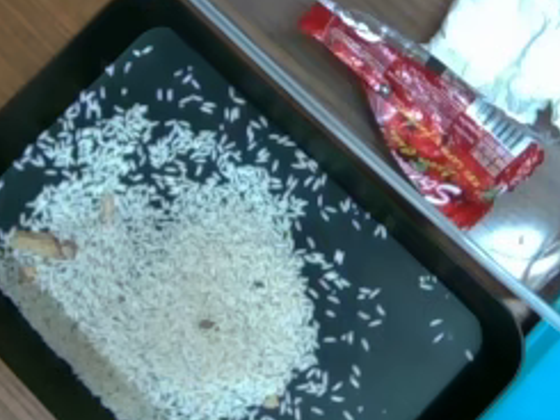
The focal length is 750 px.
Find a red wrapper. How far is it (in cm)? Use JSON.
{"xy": [465, 151], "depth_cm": 36.3}
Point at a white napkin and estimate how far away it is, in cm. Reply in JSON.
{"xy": [515, 42], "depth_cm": 37.2}
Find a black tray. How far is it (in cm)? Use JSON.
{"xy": [440, 414], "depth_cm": 37.7}
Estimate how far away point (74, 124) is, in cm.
41.5
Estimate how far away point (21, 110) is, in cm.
40.3
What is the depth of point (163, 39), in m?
0.42
